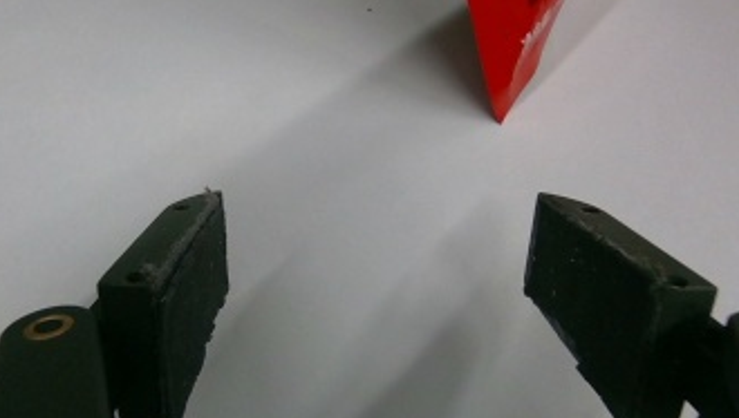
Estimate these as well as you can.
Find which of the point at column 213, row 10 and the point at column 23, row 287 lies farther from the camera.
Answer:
the point at column 213, row 10
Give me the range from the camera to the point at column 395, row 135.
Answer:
0.144 meters
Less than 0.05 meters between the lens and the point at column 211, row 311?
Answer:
no
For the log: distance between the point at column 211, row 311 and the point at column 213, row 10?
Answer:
0.118 meters
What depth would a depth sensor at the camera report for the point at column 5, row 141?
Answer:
0.125 meters
